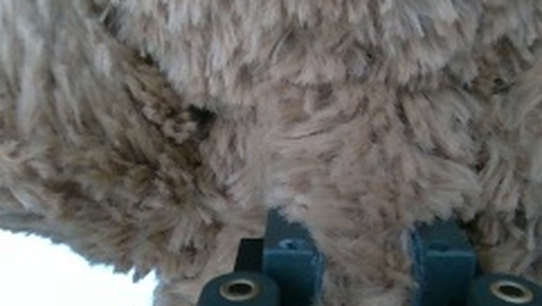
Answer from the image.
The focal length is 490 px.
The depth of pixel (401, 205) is 8 centimetres.
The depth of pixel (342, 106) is 9 centimetres.
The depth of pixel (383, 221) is 8 centimetres.
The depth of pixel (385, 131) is 9 centimetres.
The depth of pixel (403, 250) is 8 centimetres.
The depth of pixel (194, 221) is 11 centimetres.
